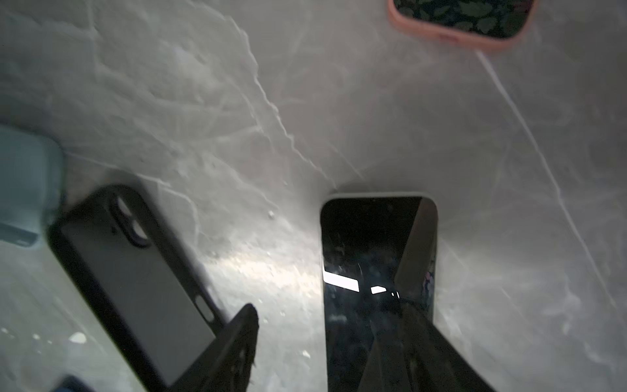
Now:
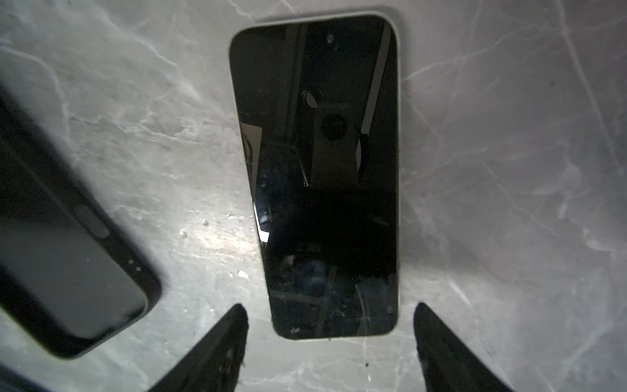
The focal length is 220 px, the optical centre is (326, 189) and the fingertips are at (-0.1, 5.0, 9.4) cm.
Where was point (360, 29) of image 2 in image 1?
[410, 203]
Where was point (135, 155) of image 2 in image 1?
[239, 261]
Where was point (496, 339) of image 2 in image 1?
out of view
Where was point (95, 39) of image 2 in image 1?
[226, 187]
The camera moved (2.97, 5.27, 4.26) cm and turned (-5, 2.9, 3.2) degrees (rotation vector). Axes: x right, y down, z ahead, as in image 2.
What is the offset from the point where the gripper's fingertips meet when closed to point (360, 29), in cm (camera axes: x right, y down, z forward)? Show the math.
In image 1: (410, 203)
Lens distortion: small
Without the rotation = (410, 203) rotated by (5, -2.9, -3.2) degrees = (398, 179)
Disparity in y = 179 - 29 = 150 px
Pixels from centre = 179 - 189 = -10 px
Depth = (focal length × move down - pixels from centre × move ahead) / disparity = (220 × 5.27 - (-10) × 4.26) / 150 = (1159.4 - (-42.6)) / 150 = 1202 / 150 = 8.0 cm
Right of the camera ≈ 1.2 cm
Down from the camera ≈ -5.5 cm
From the fingertips = (right, down, depth) - fingertips = (1.2, -5.5, 8.0) - (-0.1, 5.0, 9.4) = (1.3, -10.5, -1.4) cm
If I closed now, would that point be between the fingertips? no
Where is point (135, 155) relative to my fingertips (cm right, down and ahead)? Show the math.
In image 1: (239, 261)
Lens distortion: small
Without the rotation = (239, 261) rotated by (5, -2.9, -3.2) degrees = (232, 247)
Disparity in x = 232 - 135 = 97 px
Pixels from centre = 232 - 326 = -94 px
Depth = (focal length × move right - pixels from centre × move ahead) / disparity = (220 × 2.97 - (-94) × 4.26) / 97 = (653.4 - (-400.44)) / 97 = 1053.84 / 97 = 10.9 cm
Right of the camera = (x - centre x) × depth / focal length = (135 - 326) × 10.9 / 220 = -9.5 cm
Down from the camera = (y - centre y) × depth / focal length = (155 - 189) × 10.9 / 220 = -1.7 cm
From the fingertips = (right, down, depth) - fingertips = (-9.5, -1.7, 10.9) - (-0.1, 5.0, 9.4) = (-9.4, -6.7, 1.5) cm
If I closed now, would that point be between the fingertips? no
